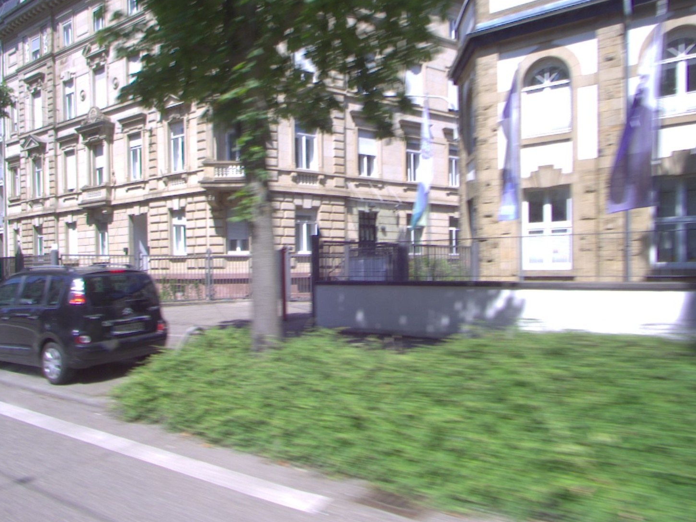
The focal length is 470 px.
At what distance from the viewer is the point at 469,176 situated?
16024 millimetres

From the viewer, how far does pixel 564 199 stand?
13686 mm

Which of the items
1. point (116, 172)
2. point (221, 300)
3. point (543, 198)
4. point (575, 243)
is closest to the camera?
point (575, 243)

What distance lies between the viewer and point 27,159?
28.8 metres

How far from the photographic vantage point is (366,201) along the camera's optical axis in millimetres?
22412

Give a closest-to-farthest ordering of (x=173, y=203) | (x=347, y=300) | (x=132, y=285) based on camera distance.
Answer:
(x=132, y=285)
(x=347, y=300)
(x=173, y=203)

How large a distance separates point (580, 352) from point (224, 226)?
1805 centimetres

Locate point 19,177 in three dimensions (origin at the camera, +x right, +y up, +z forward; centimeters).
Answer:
(-2101, 512, 3013)

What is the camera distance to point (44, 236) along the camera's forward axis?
2804cm

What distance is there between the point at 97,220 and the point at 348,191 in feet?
45.0

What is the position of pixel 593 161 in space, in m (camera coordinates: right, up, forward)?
(6.58, 2.57, 12.74)

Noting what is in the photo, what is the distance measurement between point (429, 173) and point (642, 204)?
16.0 ft

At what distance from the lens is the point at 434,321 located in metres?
8.66

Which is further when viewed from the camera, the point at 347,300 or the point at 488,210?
the point at 488,210

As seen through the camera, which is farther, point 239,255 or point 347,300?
point 239,255

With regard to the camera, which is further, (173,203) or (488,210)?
(173,203)

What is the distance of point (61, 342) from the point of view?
6.35 m

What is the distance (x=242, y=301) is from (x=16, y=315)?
1169 cm

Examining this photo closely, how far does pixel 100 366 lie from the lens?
7626 millimetres

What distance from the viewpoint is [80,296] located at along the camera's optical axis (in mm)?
6658

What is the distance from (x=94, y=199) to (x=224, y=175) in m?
8.90

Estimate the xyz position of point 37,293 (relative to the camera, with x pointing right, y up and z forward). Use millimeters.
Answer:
(-4645, -464, 6997)

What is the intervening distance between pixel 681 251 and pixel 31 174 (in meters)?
32.6
